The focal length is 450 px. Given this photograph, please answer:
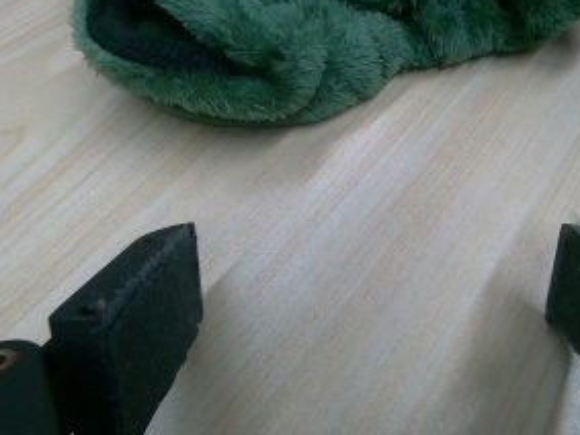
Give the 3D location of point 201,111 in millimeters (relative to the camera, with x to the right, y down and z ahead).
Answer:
(-23, -27, 119)

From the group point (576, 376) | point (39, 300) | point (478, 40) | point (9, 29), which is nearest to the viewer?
point (576, 376)

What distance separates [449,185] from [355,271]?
0.036 metres

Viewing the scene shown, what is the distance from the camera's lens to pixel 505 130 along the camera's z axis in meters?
0.123

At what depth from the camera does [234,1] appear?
10.2cm

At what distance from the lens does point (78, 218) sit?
121 mm

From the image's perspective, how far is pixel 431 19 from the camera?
0.128 metres

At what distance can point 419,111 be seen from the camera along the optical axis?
0.129 meters

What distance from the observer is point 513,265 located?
0.103 meters

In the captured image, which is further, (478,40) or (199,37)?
(478,40)

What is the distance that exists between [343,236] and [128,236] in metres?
0.054

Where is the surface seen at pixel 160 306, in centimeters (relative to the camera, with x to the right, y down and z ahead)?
(-2.1, 1.5, 7.5)

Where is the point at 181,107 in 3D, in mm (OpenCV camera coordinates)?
(-29, -29, 123)

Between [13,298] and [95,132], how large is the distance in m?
0.050

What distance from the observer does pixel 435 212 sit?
0.112 m

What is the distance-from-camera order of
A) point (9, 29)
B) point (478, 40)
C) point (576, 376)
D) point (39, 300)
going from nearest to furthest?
point (576, 376) < point (39, 300) < point (478, 40) < point (9, 29)

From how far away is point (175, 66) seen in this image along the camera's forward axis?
0.111 metres

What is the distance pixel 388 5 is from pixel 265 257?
8.2 centimetres

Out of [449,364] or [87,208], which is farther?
[87,208]

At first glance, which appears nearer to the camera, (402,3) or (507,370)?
(507,370)

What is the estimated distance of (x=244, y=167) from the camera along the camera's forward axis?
4.90 inches

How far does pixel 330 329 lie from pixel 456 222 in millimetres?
42
